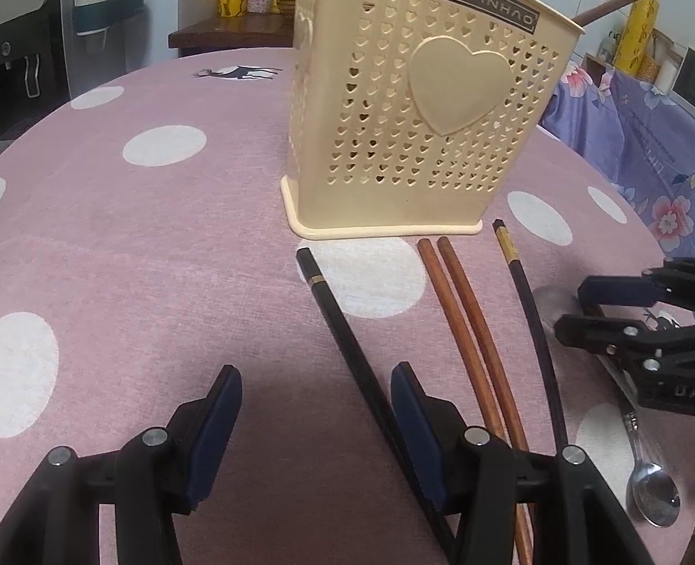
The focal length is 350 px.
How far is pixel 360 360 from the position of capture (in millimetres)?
144

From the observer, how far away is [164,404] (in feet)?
0.378

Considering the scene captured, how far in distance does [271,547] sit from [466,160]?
19.8 cm

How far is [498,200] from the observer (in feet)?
0.854

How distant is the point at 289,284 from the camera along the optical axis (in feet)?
0.543

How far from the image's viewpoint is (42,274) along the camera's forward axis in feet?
0.442

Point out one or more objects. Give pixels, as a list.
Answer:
- metal spoon (653, 490)

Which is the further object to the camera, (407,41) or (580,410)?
(580,410)

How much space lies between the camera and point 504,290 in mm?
194

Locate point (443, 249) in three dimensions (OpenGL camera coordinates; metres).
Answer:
(0.057, 0.019, -0.199)

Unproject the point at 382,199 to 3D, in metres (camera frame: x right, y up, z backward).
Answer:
(0.019, 0.044, -0.182)

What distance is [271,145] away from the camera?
0.248 meters

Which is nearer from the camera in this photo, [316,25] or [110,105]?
[316,25]

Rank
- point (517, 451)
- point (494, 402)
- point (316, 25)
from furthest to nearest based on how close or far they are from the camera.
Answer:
point (494, 402)
point (316, 25)
point (517, 451)

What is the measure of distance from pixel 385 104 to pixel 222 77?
314 millimetres

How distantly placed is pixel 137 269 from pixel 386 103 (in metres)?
0.144

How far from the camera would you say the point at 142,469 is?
0.186 feet

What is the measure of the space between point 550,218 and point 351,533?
28.5cm
